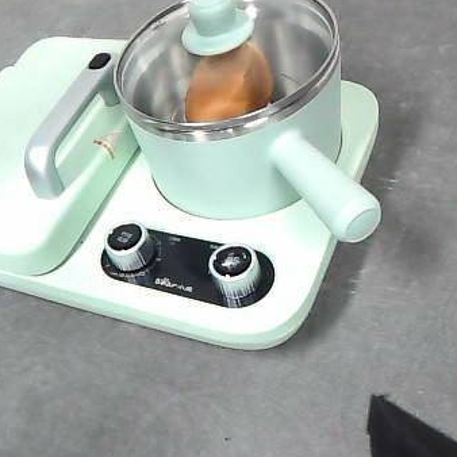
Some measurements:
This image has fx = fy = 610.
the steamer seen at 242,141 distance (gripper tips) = 293 mm
